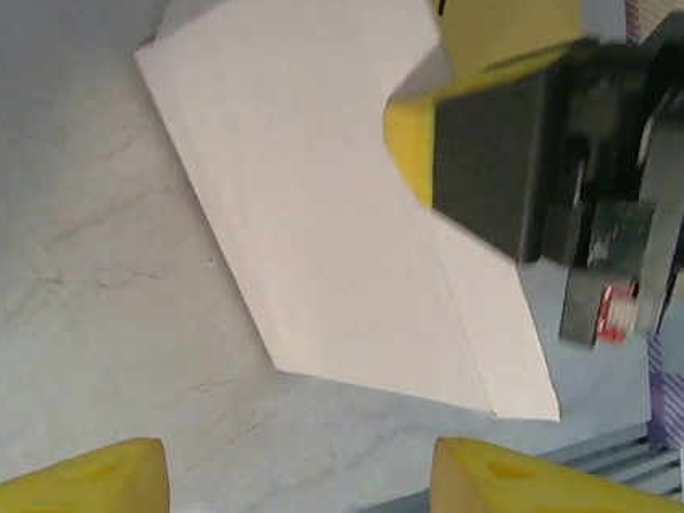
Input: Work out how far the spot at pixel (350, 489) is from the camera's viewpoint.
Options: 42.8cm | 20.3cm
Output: 42.8cm
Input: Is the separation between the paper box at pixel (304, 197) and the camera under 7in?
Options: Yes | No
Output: No
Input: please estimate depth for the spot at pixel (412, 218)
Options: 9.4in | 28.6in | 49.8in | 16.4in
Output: 9.4in
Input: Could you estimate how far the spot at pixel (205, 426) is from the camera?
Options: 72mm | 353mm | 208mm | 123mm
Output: 353mm
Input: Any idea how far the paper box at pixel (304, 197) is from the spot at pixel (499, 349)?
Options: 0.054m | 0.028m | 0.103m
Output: 0.103m
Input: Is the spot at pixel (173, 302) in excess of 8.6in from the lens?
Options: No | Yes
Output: Yes
